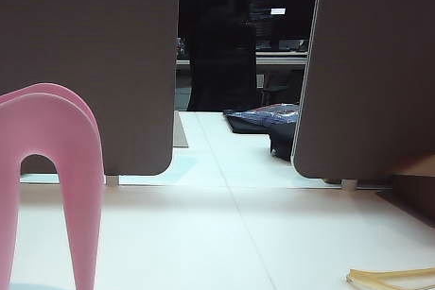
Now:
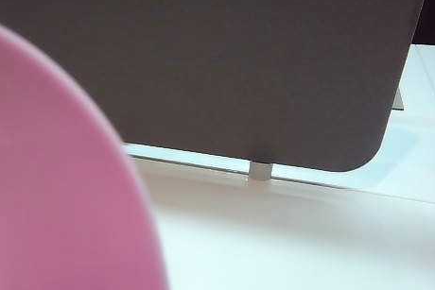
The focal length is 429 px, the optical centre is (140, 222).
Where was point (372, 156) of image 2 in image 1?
[167, 166]
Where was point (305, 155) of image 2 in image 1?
[135, 167]
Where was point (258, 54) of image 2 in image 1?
[100, 111]
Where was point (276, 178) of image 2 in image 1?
[121, 184]
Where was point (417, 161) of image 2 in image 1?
[196, 170]
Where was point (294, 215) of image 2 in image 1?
[135, 199]
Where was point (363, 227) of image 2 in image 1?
[171, 199]
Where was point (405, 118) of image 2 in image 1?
[188, 151]
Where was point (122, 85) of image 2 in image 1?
hidden
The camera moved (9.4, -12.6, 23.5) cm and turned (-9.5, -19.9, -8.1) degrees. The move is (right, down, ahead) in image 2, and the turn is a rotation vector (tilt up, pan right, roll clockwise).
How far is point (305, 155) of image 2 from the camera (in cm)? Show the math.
Same point in image 1: (135, 167)
Lens distortion: small
Without the rotation = (135, 167) rotated by (9.5, 19.9, 8.1) degrees = (307, 97)
Parallax in y = 97 - 155 = -58 px
Pixels from centre = 97 - 222 = -125 px
Depth = (focal length * move down - pixels from centre * move ahead) / parallax = (429 * (-12.6) - (-125) * 23.5) / (-58) = (-5405.4 - (-2937.5)) / (-58) = -2467.9 / (-58) = 42.6 cm
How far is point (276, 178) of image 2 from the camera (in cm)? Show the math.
Same point in image 1: (121, 184)
Lens distortion: small
Without the rotation = (121, 184) rotated by (9.5, 19.9, 8.1) degrees = (287, 115)
Parallax in y = 115 - 178 = -63 px
Pixels from centre = 115 - 222 = -107 px
Depth = (focal length * move down - pixels from centre * move ahead) / parallax = (429 * (-12.6) - (-107) * 23.5) / (-63) = (-5405.4 - (-2514.5)) / (-63) = -2890.9 / (-63) = 45.9 cm
